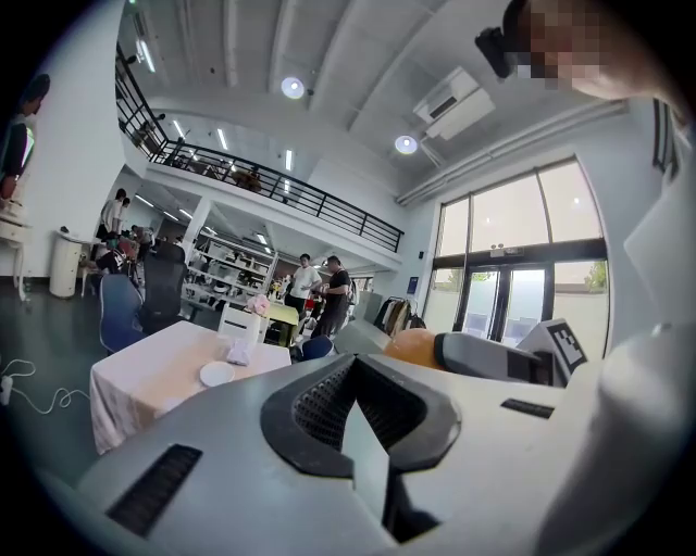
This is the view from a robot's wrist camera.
**Question:** What's the camera depth reading for pixel column 273, row 365, in meters? Digits only.
**Answer:** 0.68

**Question:** Can you see whether the plate @ column 216, row 374 or pixel column 271, row 227 is farther from the camera?
**Answer:** pixel column 271, row 227

**Question:** how far away is the plate @ column 216, row 374 from pixel column 404, row 152
Measure in meters. Digits only.
**Answer:** 4.59

**Question:** How far is pixel column 318, row 167 from pixel column 340, row 142, in meters? Digits only.
**Answer:** 1.14

**Question:** Is pixel column 376, row 276 more in the foreground than pixel column 404, row 152? Reply YES or NO.
**Answer:** NO.

**Question:** Less than 2.7 m between the lens and pixel column 340, row 142? Reply YES or NO.
**Answer:** NO.

**Question:** What's the straight distance from pixel column 271, row 227 over to pixel column 273, row 365, in meters? Digits only.
**Answer:** 4.05

**Question:** What's the camera's distance to pixel column 318, row 167, in meters? Digits only.
**Answer:** 3.87

